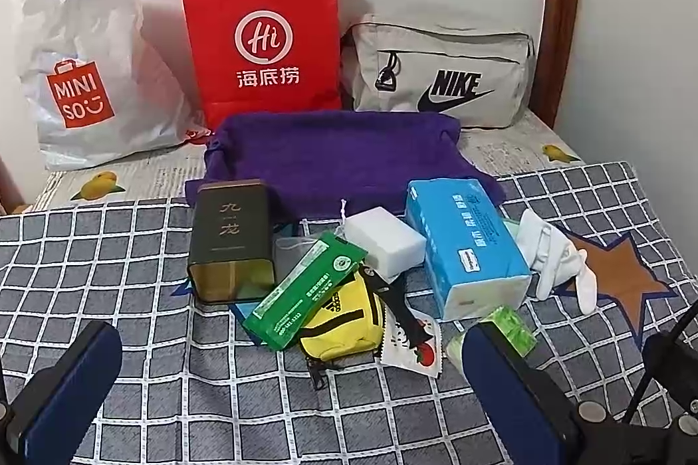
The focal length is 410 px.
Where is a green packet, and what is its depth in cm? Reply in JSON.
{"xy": [275, 321], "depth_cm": 35.9}
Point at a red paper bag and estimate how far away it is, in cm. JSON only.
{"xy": [260, 18], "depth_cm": 55.1}
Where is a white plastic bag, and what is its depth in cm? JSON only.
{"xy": [102, 93], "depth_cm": 50.8}
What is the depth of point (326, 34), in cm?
57.2
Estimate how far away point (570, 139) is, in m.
0.761
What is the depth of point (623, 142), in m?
0.590
